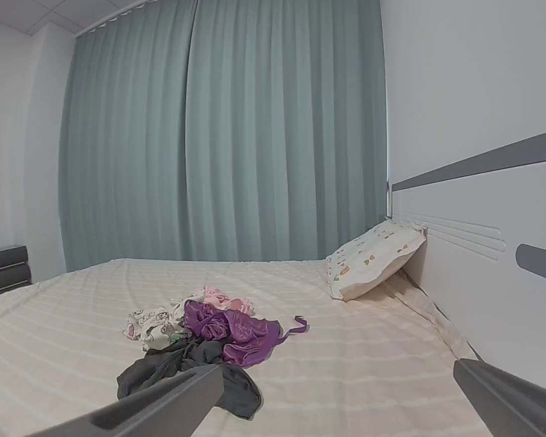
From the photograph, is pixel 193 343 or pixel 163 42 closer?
pixel 193 343

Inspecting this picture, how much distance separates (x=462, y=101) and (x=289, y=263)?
1224mm

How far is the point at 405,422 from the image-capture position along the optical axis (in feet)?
0.980

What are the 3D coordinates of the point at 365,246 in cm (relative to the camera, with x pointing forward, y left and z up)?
(106.1, -40.0, -12.1)

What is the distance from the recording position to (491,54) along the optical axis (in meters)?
0.344

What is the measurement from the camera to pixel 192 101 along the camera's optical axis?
204.3 centimetres

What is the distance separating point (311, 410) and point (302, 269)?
38.36 inches

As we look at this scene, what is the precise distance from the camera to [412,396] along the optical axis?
0.353m

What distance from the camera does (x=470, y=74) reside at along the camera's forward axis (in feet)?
1.467

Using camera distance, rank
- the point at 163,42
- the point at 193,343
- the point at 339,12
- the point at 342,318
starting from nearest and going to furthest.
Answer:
1. the point at 193,343
2. the point at 342,318
3. the point at 339,12
4. the point at 163,42

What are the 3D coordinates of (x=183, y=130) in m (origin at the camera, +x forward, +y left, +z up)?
(2.100, 0.757, 0.729)

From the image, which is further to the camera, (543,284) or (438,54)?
(438,54)

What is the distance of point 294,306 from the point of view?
849 mm

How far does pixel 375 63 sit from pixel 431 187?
1.401 metres

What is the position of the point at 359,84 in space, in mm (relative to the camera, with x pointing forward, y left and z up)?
(1706, -595, 1001)

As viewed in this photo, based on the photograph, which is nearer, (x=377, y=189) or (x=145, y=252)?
(x=377, y=189)

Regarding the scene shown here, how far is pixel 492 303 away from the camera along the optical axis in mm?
349

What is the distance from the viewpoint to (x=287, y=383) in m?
0.456

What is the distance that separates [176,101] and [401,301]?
87.47 inches

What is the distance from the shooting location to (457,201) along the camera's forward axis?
543mm

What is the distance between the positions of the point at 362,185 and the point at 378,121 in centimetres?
48.2

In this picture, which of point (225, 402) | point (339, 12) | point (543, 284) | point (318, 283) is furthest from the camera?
point (339, 12)

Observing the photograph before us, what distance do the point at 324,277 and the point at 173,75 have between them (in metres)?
2.104
